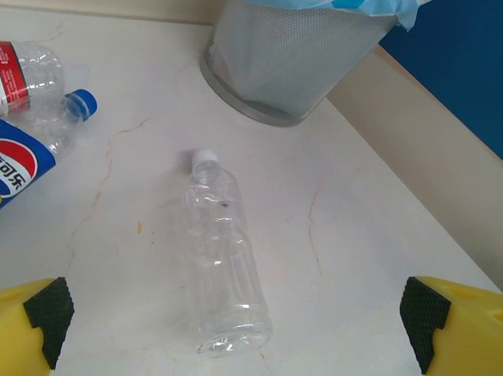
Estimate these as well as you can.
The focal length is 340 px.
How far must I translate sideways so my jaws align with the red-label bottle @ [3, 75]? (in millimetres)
Just about 211 mm to the left.
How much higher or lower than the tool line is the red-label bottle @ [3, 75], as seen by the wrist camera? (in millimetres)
Around 16 mm up, I think.
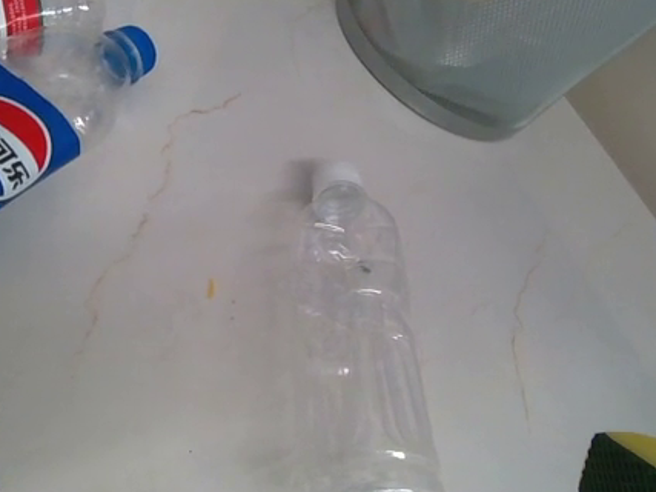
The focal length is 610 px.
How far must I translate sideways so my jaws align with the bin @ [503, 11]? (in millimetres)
Just about 153 mm to the right.
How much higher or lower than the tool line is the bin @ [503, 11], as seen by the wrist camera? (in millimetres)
Around 35 mm up, I think.
